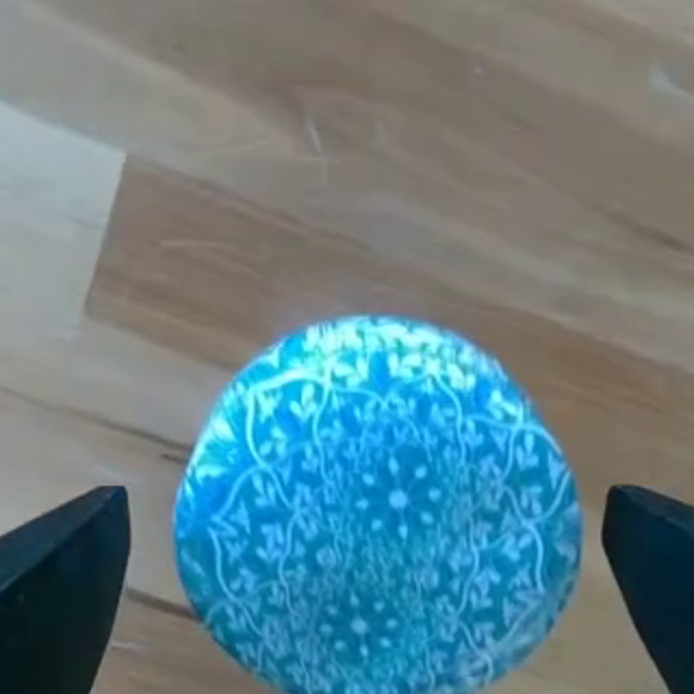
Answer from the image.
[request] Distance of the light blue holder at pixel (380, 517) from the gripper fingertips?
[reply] 9 mm in a straight line.
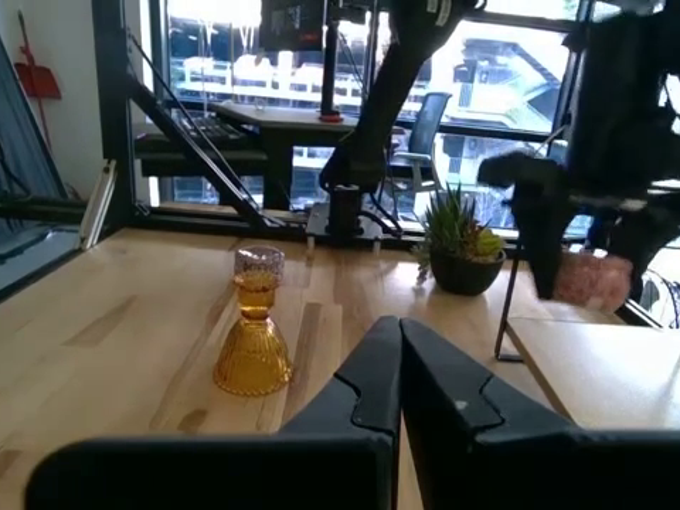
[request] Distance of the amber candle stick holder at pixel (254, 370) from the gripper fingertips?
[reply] 302 mm in a straight line.
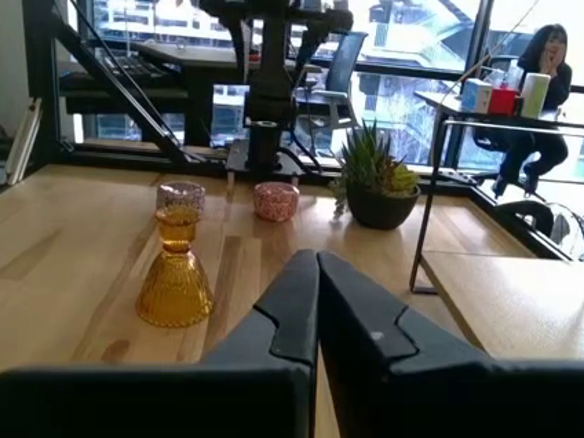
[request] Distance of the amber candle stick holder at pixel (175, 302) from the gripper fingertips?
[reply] 302 mm in a straight line.
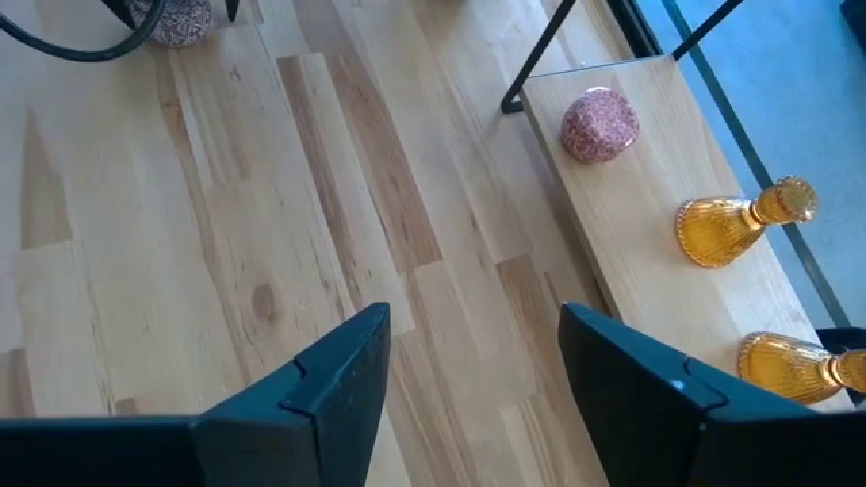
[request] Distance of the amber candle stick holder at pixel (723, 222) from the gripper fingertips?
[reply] 370 mm in a straight line.
